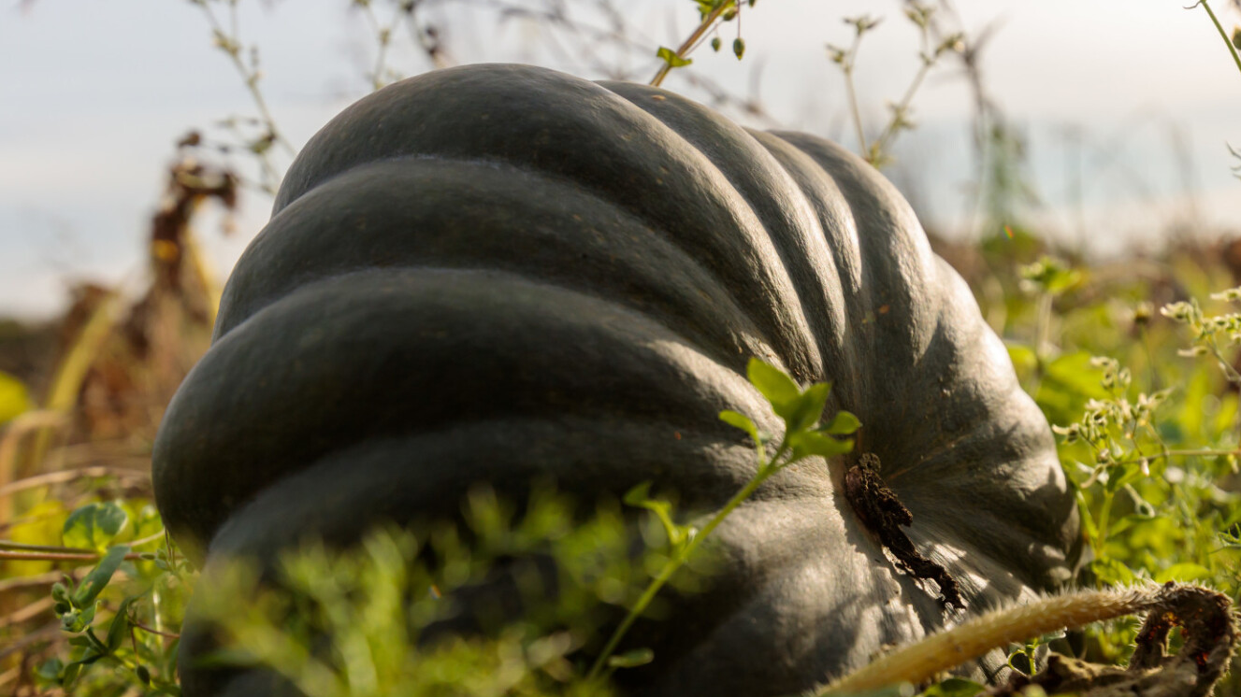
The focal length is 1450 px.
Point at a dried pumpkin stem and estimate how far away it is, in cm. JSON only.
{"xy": [1002, 632], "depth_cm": 40.0}
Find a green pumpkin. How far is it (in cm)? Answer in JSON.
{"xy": [607, 380], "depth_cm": 43.4}
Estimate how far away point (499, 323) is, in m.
0.430
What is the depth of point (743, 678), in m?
0.409
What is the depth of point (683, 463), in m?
0.435
